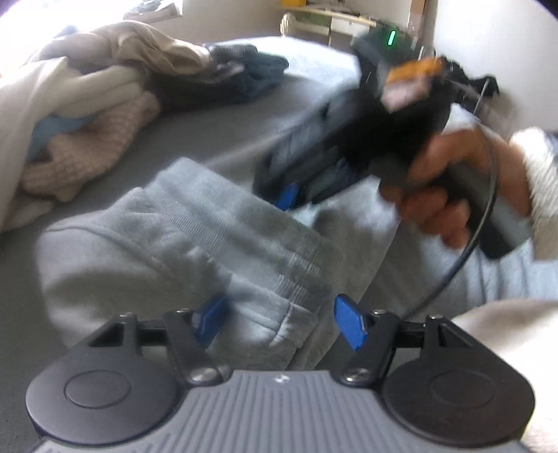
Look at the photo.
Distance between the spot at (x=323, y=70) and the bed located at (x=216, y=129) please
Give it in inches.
18.3 inches

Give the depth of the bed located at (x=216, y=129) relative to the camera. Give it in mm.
362 millimeters

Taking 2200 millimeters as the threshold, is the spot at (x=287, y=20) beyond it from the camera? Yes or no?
no

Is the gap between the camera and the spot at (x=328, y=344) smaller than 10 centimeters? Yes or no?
no

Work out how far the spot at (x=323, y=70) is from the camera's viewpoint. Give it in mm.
616 millimeters

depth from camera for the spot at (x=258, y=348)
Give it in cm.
15.1 centimeters

